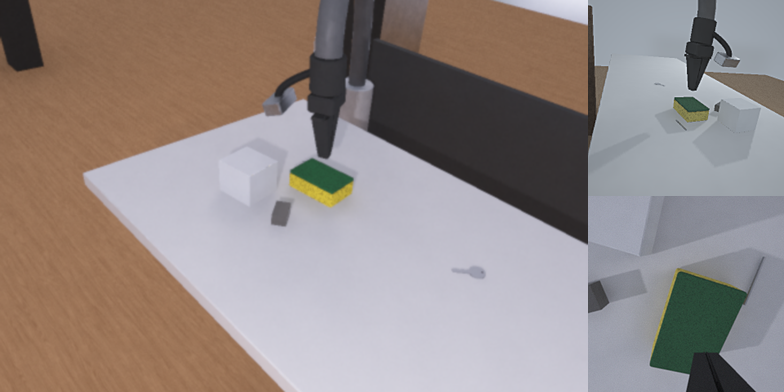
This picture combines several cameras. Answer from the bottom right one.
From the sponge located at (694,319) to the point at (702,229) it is 91 millimetres.
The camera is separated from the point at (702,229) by 152 millimetres.
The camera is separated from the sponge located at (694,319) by 138 millimetres.
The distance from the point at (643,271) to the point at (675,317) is 62 millimetres.
